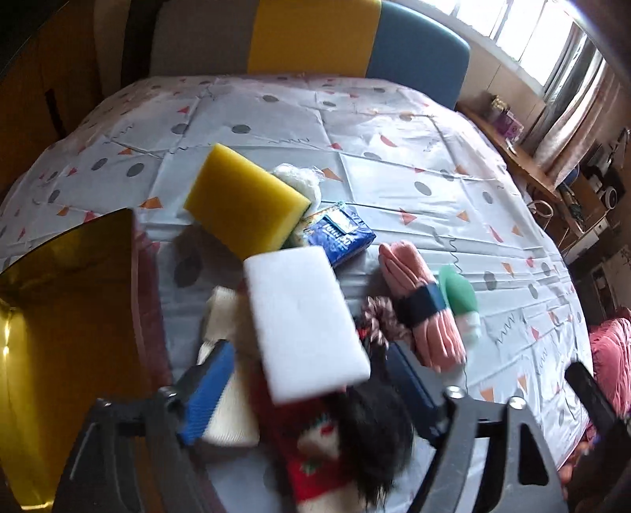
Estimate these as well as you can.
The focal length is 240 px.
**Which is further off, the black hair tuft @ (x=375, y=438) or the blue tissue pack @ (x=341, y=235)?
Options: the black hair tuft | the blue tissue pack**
the blue tissue pack

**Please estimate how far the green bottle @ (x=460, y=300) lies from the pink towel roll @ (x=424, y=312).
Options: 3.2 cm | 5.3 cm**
5.3 cm

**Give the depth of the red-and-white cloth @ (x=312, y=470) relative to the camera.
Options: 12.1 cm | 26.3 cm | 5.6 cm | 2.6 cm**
12.1 cm

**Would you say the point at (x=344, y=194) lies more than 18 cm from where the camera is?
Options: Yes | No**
Yes

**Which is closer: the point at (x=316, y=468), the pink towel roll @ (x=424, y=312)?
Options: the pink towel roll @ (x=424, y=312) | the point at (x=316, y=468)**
the point at (x=316, y=468)

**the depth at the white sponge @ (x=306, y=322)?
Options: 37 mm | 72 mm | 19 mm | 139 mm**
139 mm

